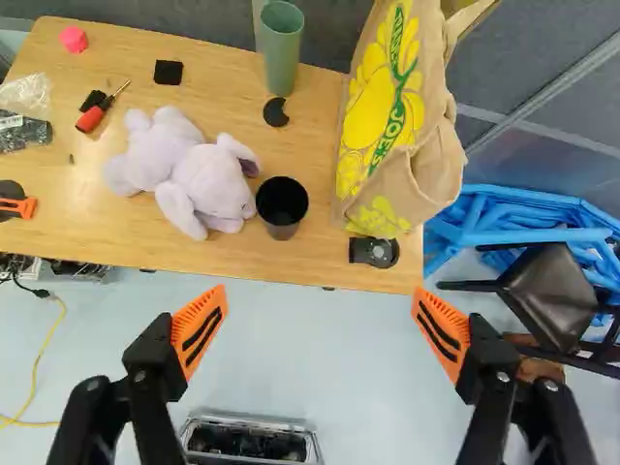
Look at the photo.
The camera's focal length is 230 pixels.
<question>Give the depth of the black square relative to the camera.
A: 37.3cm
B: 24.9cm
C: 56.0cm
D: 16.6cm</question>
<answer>C</answer>
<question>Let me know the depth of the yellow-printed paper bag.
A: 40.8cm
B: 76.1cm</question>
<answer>A</answer>
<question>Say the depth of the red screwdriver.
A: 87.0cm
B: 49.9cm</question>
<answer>B</answer>
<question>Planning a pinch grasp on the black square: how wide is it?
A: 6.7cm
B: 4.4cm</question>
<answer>A</answer>
